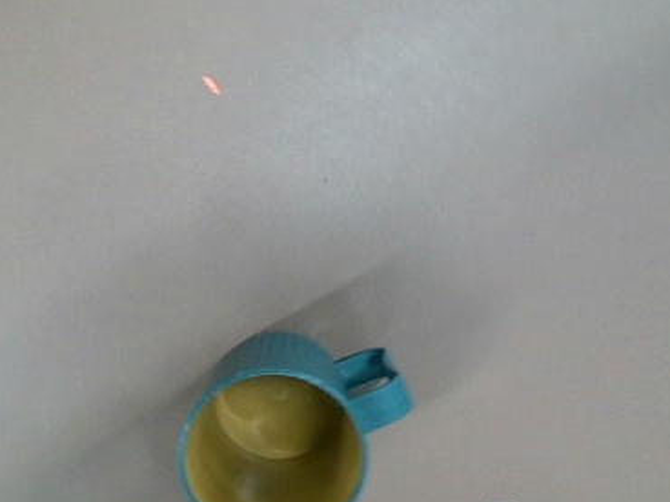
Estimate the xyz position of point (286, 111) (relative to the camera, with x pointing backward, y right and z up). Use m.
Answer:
(-0.376, -0.026, 0.074)

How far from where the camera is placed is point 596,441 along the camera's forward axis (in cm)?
40.6

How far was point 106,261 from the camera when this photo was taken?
381mm

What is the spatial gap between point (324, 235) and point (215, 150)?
0.244ft

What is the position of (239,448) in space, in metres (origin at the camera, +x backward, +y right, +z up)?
(-0.389, -0.053, -0.110)

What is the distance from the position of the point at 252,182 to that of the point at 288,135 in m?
0.032

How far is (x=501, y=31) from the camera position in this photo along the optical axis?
0.376 meters

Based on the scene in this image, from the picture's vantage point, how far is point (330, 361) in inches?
14.91

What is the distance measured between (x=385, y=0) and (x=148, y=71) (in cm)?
13.0

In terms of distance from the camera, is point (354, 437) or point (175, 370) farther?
point (175, 370)

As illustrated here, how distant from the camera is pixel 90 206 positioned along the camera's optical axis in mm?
377

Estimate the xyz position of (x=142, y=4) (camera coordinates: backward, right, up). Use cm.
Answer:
(-36.6, -10.0, 12.8)

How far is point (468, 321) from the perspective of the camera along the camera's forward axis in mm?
394

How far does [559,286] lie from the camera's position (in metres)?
0.394

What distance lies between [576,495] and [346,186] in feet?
0.737

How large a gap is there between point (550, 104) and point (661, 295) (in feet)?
0.410

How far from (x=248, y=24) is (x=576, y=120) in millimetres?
183

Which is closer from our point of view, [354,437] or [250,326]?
[354,437]

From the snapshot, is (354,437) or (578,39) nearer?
(354,437)

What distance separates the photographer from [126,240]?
1.247 feet

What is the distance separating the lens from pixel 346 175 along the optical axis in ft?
1.251
